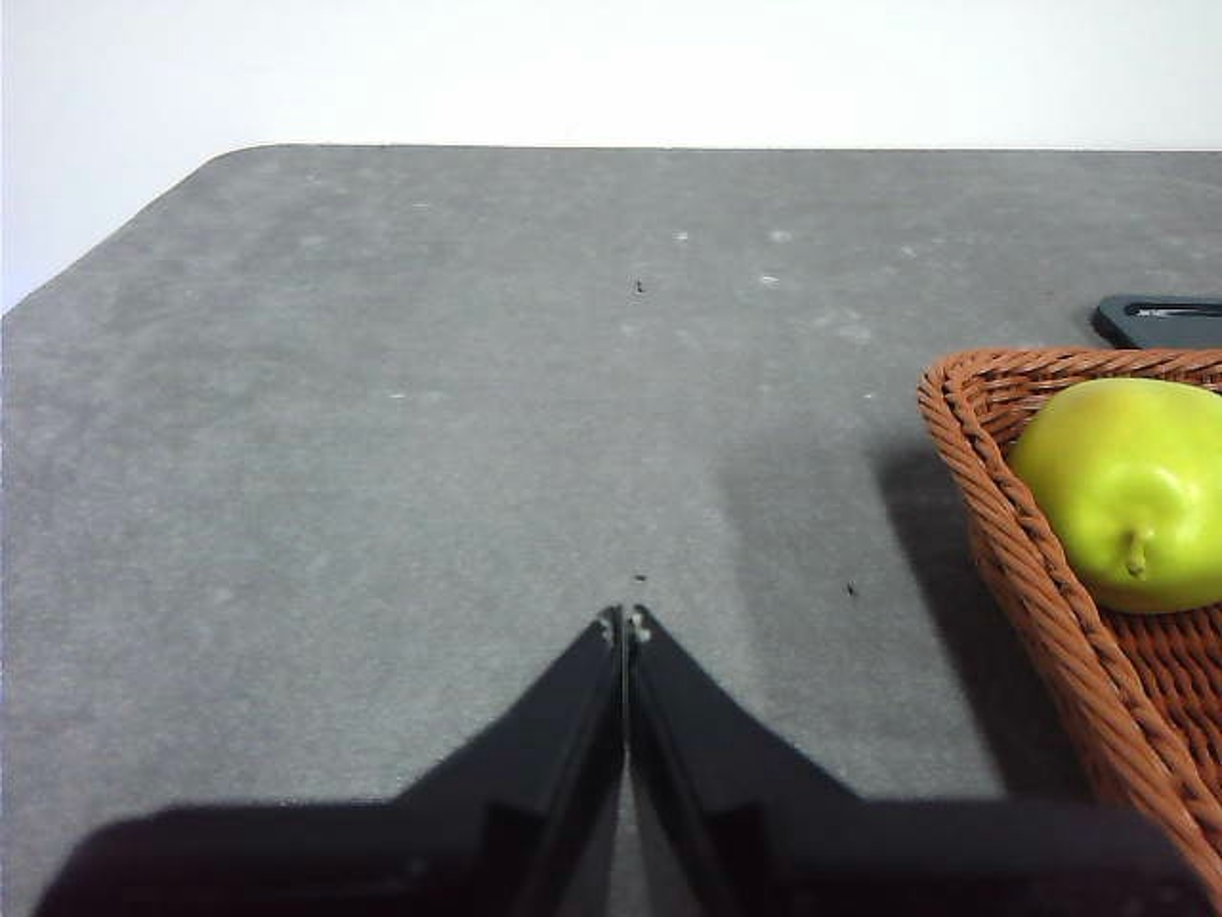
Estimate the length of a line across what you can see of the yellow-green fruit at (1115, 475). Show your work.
Physical size ≈ 7.0 cm
Opposite edges: (1115, 377), (1115, 610)
Size in the image = 610 - 377 = 233 px
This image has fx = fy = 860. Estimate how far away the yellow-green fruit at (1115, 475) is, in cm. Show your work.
Depth = focal length × physical size / size in the image = 860 × 7.0 / 233 = 25.8 cm
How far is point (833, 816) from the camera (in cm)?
5.6
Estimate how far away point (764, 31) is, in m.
0.68
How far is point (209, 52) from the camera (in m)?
0.67
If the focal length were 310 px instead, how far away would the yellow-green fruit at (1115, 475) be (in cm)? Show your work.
Depth = focal length × physical size / size in the image = 310 × 7.0 / 233 = 9.3 cm
